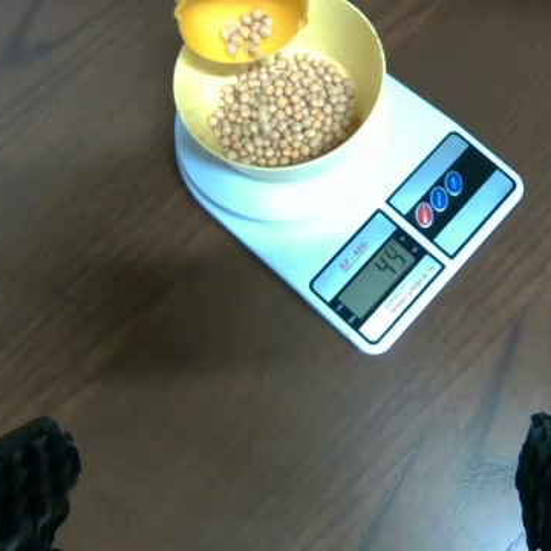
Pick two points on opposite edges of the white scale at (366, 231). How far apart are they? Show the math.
True size ≈ 15.1 cm
Edge pixels: (261, 258), (409, 91)
Size in the image = √((409 − 261)² + (258 − 91)²) = 223 px
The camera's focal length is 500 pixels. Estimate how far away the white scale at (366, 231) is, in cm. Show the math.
Distance = focal length × true size ÷ size in the image = 500 × 15.1 ÷ 223 = 33.9 cm
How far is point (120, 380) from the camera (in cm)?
32.5
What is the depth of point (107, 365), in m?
0.328
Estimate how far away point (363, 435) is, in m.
0.302
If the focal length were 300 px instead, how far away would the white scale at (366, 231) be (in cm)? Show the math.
Distance = focal length × true size ÷ size in the image = 300 × 15.1 ÷ 223 = 20.3 cm
